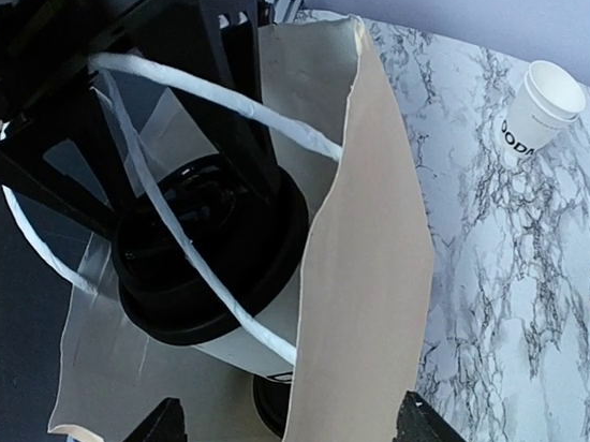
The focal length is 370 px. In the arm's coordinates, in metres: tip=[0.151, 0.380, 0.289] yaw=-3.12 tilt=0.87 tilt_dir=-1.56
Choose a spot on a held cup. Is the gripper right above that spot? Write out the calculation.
Held cup: pixel (176, 288)
Where the gripper would land: (288, 394)
Error right in the image ≈ -0.037 m
Error up in the image ≈ 0.041 m
Image right, in the arm's axes = (cos(yaw), sin(yaw)) = (cos(-3.12), sin(-3.12)) = (-1.000, -0.022)
Image up, in the arm's axes = (-sin(yaw), cos(yaw)) = (0.022, -1.000)
Move = error right × image right + error up × image up = -0.037 × (-1.000, -0.022) + 0.041 × (0.022, -1.000) = (0.038, -0.040) m
Target = tip + move = (0.151, 0.380) + (0.038, -0.040) = (0.189, 0.340) m
Length of the move = √(0.038² + (-0.040)²) = 0.055 m
Lined up (within 0.02 m)? 0.055 ≥ 0.02, so no
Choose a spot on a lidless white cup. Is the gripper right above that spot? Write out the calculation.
Lidless white cup: pixel (541, 111)
Where the gripper would land: (288, 394)
Error right in the image ≈ 0.309 m
Error up in the image ≈ 0.281 m
Image right, in the arm's axes = (cos(yaw), sin(yaw)) = (cos(-3.12), sin(-3.12)) = (-1.000, -0.022)
Image up, in the arm's axes = (-sin(yaw), cos(yaw)) = (0.022, -1.000)
Move = error right × image right + error up × image up = 0.309 × (-1.000, -0.022) + 0.281 × (0.022, -1.000) = (-0.303, -0.288) m
Target = tip + move = (0.151, 0.380) + (-0.303, -0.288) = (-0.152, 0.092) m
Length of the move = √((-0.303)² + (-0.288)²) = 0.418 m
Lined up (within 0.02 m)? 0.418 ≥ 0.02, so no
